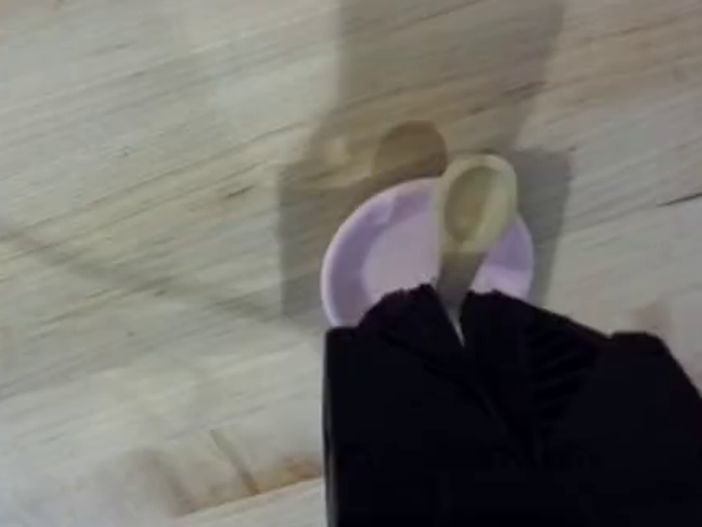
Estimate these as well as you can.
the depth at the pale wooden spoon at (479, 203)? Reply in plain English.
The z-distance from the camera to the pale wooden spoon at (479, 203) is 8.0 inches.
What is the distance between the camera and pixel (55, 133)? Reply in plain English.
Relative to the camera, pixel (55, 133) sits at a depth of 7.4 inches.
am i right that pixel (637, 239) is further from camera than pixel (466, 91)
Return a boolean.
true
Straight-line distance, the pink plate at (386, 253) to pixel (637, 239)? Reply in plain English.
Between the pink plate at (386, 253) and pixel (637, 239), the distance is 3.9 inches.
